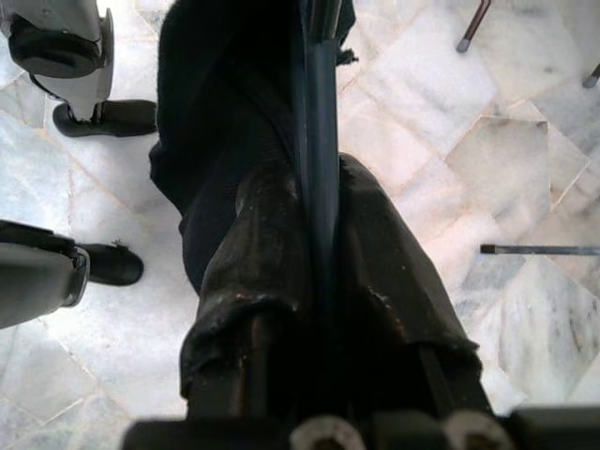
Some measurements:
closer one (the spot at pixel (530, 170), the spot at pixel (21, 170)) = spot at pixel (21, 170)
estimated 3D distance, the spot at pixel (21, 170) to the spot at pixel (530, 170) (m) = 1.127
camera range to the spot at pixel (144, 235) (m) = 0.719
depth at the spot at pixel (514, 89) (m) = 0.972
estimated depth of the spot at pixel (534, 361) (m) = 0.914
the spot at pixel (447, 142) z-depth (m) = 0.912
